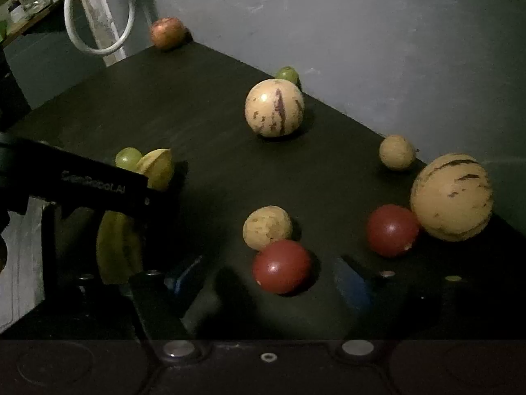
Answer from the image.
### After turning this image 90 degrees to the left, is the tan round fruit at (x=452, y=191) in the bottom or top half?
top

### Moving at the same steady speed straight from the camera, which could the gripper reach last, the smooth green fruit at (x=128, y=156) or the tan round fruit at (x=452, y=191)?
the smooth green fruit

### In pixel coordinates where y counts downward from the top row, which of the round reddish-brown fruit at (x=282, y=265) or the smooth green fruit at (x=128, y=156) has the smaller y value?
the smooth green fruit

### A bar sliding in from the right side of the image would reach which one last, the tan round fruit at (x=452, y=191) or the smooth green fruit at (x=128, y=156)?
the smooth green fruit

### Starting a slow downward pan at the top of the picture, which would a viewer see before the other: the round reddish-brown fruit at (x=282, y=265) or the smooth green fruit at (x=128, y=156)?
the smooth green fruit

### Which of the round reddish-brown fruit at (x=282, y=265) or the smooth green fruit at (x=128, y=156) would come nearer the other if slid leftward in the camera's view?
the round reddish-brown fruit

